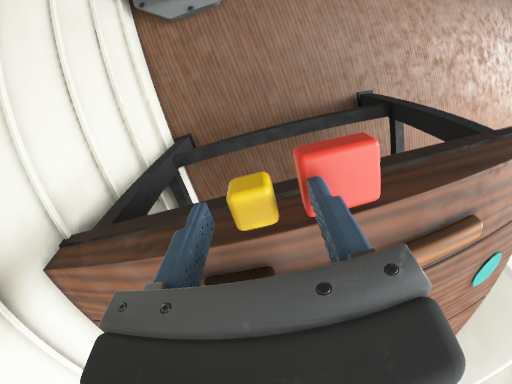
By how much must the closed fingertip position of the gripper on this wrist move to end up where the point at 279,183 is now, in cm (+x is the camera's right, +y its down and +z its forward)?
(2.6, -1.7, 11.5)

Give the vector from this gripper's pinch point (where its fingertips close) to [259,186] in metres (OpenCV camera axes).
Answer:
(0.001, -0.011, -0.013)

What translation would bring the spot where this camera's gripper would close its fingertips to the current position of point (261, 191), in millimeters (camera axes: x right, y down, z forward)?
(2, -7, -15)

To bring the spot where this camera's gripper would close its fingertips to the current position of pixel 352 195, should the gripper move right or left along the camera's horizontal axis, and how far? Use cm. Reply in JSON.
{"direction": "right", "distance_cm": 6.7}

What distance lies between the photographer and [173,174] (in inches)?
27.27

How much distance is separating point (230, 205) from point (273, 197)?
0.091ft

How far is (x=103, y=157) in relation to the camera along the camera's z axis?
0.47m

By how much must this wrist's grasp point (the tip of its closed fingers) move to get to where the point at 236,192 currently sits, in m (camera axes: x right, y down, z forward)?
(-0.014, -0.007, -0.012)

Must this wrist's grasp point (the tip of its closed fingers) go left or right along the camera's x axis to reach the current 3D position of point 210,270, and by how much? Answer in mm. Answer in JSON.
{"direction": "left", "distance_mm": 48}

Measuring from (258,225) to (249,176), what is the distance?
0.114ft

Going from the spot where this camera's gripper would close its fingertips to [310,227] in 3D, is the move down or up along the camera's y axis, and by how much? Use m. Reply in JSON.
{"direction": "down", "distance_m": 0.024}

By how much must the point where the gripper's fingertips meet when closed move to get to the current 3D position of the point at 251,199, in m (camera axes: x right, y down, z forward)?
(-0.004, -0.002, -0.014)

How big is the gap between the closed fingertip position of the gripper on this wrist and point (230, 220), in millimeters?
90

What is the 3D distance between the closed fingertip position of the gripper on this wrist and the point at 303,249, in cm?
8.4

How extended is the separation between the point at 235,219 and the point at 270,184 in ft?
0.11

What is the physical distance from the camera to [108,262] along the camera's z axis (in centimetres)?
22.2

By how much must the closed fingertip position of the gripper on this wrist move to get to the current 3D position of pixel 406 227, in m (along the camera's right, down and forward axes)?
(0.157, 0.030, 0.047)

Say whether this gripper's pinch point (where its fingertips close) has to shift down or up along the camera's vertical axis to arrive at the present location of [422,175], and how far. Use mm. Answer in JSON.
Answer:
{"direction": "up", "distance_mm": 25}

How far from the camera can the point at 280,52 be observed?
772 millimetres

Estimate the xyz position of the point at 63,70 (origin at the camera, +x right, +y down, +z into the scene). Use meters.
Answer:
(-0.432, -0.273, 0.327)
